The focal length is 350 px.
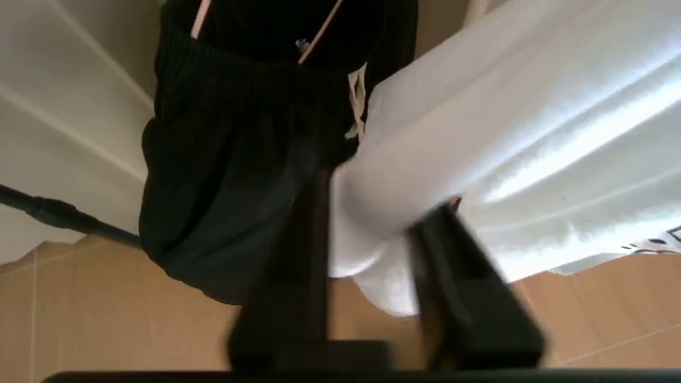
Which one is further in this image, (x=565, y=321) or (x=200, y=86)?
(x=565, y=321)

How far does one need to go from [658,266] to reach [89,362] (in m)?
1.89

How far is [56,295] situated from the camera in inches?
49.94

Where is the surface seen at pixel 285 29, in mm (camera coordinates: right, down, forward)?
(-44, -144, 308)

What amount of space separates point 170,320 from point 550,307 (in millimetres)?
1256

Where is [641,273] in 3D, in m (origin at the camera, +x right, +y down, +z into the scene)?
(0.976, 0.265, 1.096)

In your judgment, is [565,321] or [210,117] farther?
[565,321]

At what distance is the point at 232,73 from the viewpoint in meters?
0.21

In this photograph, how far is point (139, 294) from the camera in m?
1.24

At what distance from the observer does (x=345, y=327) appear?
43.54 inches

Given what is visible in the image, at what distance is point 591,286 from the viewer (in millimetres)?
1100

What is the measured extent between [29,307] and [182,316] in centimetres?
58.7

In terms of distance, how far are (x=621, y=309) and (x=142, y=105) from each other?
1.41 metres

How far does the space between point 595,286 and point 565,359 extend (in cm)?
25.3

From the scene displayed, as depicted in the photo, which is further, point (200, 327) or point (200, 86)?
point (200, 327)

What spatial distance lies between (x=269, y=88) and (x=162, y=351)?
1.23 metres

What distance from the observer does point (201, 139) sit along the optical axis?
22.3 centimetres

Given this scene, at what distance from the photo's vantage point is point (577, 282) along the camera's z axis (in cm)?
111.0

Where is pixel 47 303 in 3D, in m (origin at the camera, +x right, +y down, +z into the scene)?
(-1.049, 0.411, 1.260)

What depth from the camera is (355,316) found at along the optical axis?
43.90 inches

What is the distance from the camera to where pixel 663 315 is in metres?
1.04
